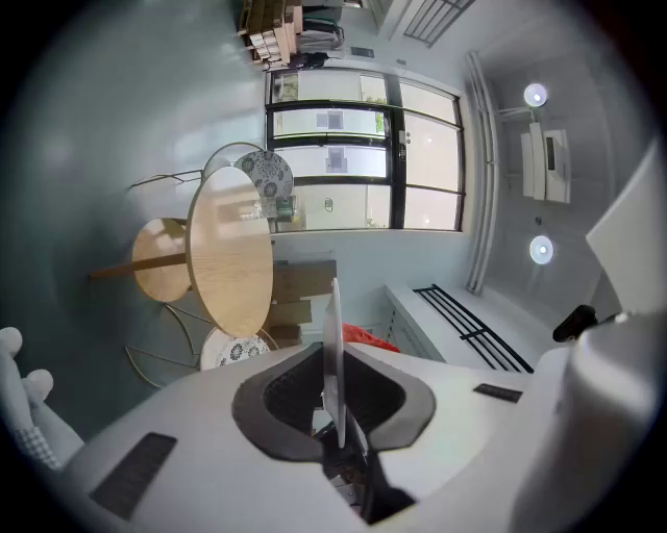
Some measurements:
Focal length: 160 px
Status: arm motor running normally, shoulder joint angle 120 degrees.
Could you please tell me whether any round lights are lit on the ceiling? Yes, there are round lights shining on the ceiling.
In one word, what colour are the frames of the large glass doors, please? Black
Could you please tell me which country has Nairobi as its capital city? Nairobi is the capital city of Kenya.
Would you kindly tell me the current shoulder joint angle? The shoulder joint angle is currently 120 degrees.
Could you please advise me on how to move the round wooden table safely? Please clear anything resting on it first, then lift it steadily with support on both sides rather than dragging it.
Kindly provide the distance between the table located at 231,260 and pixel 349,255. Use metres. Round it. 2.6 m or so.
Give the depth of pixel 241,221 relative to the camera. Use metres. Round it. Estimated at 0.5 m.
What's the distance from my viewpoint to the table located at 231,260 in metres? Round it. 0.4 m from the camera.
